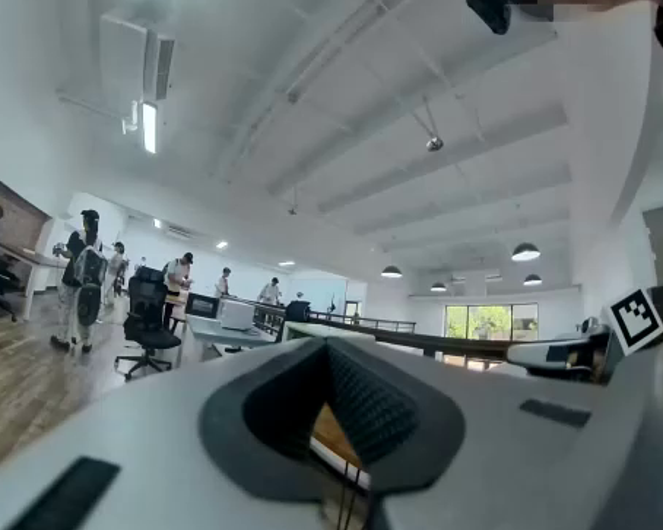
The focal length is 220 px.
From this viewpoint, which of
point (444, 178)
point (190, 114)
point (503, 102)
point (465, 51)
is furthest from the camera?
point (444, 178)

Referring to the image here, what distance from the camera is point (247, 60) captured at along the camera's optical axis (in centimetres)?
167.2

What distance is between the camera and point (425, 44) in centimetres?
148.2

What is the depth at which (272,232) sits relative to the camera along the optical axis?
15.893ft

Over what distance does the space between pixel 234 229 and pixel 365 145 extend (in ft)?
10.132

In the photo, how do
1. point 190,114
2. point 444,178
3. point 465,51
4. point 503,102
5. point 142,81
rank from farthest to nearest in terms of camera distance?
point 444,178
point 190,114
point 503,102
point 465,51
point 142,81

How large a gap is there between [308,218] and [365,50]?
4.017m

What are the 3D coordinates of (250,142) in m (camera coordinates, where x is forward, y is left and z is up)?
(2.850, 1.222, 1.824)

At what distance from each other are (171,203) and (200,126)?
65.47 inches

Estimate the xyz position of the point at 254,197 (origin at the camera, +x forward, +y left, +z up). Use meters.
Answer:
(4.535, 1.702, 1.465)

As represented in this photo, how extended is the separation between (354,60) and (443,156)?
2.125 meters

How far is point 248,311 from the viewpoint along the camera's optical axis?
2.054 meters

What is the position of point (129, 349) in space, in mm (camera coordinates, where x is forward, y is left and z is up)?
(2035, 2392, -1121)

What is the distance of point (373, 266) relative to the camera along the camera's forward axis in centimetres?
662.1

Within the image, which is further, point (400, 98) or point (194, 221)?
point (194, 221)

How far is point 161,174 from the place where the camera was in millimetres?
3294

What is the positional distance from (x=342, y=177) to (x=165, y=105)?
327.4 cm

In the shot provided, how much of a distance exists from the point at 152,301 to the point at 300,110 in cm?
303.9

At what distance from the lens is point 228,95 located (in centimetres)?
213.5

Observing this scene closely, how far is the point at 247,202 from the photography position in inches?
175.06

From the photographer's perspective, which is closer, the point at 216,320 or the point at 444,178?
the point at 216,320

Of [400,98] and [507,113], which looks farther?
[507,113]

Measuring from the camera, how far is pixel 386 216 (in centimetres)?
531.1
